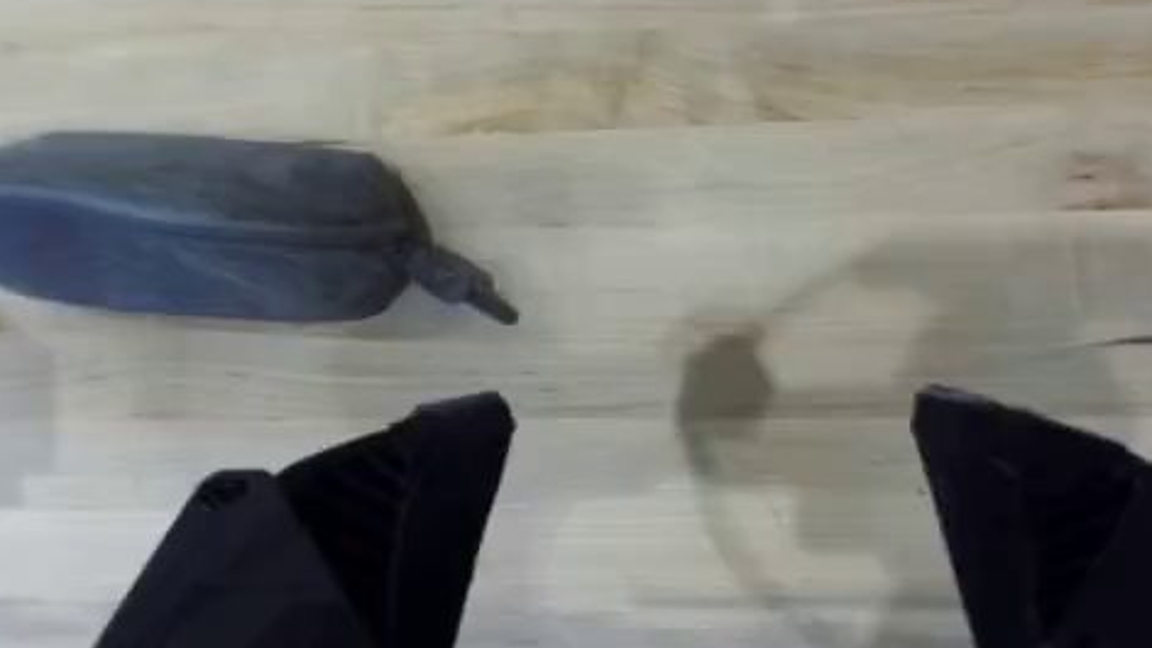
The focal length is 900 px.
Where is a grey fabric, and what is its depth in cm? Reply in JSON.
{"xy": [174, 226], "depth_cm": 34.9}
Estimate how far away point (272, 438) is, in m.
0.443
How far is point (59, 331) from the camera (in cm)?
45.6
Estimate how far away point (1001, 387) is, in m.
0.403
